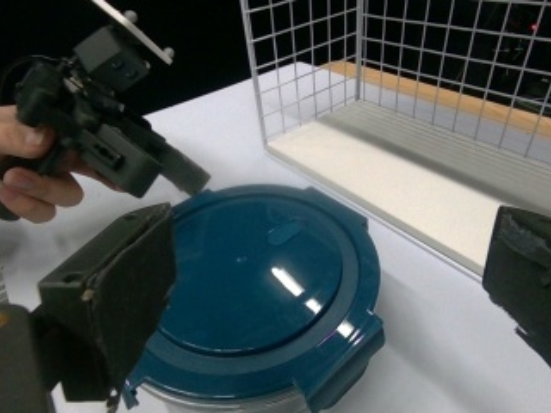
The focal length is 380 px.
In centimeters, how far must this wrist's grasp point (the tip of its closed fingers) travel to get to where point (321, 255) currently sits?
9.1

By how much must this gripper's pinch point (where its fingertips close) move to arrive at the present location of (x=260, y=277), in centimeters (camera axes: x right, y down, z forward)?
(-2.1, 3.0, 8.2)

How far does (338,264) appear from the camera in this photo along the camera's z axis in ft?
0.64

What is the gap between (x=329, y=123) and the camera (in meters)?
0.44

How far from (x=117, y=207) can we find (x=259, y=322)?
10.07 inches

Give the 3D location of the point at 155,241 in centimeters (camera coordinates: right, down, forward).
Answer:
(-2.7, 0.8, 8.6)

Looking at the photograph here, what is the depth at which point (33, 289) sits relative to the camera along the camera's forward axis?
0.986 feet

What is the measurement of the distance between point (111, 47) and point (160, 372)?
0.703 feet

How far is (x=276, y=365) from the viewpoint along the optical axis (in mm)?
157

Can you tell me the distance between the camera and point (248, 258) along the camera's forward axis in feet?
0.67

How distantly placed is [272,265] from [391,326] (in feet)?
0.33

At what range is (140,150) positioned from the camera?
207mm

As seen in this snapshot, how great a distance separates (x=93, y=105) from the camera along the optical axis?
25.6cm

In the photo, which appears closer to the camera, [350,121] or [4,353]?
[4,353]

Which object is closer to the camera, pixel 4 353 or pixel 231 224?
pixel 4 353

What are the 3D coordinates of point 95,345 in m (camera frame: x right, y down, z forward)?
(-0.031, 0.024, 0.065)

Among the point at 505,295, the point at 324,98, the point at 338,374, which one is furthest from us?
the point at 324,98

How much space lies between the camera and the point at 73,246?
335 millimetres

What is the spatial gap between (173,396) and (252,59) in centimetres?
31.3

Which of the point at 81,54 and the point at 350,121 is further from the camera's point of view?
the point at 350,121

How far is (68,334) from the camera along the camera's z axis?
0.07 m

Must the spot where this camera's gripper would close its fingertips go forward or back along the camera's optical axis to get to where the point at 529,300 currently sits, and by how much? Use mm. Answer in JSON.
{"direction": "back", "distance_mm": 41}

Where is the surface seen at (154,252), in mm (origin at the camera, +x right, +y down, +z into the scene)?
(-27, 10, 85)

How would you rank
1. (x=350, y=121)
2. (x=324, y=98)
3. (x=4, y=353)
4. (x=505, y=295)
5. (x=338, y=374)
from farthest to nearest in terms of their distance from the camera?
(x=324, y=98)
(x=350, y=121)
(x=338, y=374)
(x=505, y=295)
(x=4, y=353)

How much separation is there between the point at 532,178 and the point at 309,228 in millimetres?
236

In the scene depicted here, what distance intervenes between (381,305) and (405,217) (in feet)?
0.27

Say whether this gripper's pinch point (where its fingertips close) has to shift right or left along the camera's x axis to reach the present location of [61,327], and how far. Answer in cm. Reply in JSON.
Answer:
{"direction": "left", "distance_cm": 5.0}
